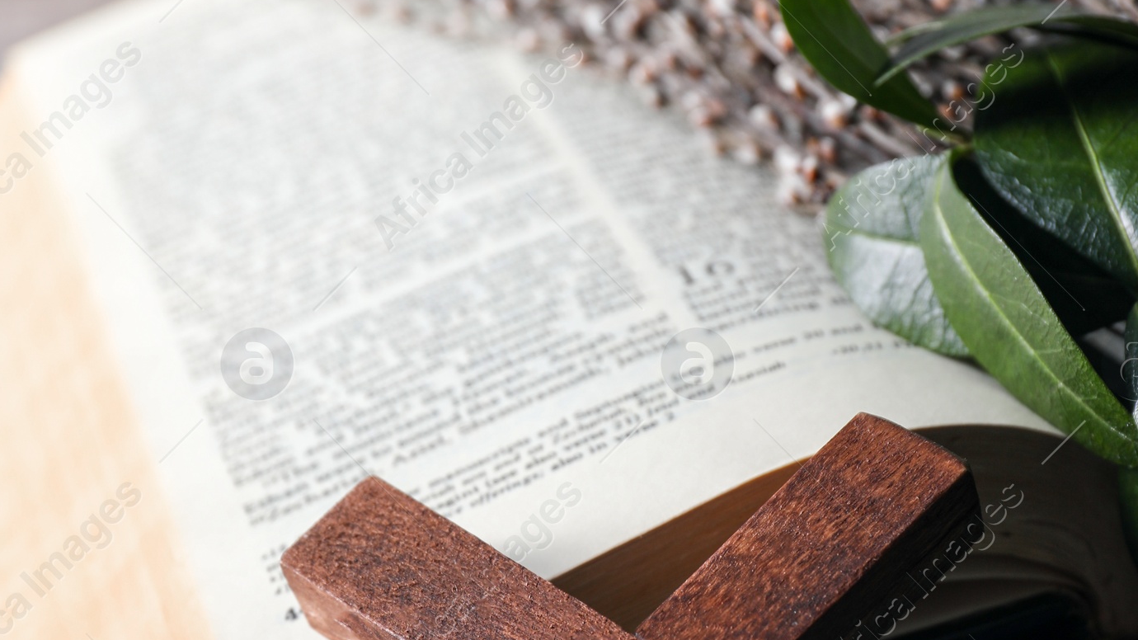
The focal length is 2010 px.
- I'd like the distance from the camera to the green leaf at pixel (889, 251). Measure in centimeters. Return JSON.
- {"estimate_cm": 31.2}
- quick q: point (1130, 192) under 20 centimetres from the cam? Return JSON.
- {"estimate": false}
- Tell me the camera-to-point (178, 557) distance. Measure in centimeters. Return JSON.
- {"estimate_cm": 32.3}
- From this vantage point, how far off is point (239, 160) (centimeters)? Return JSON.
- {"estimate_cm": 39.9}
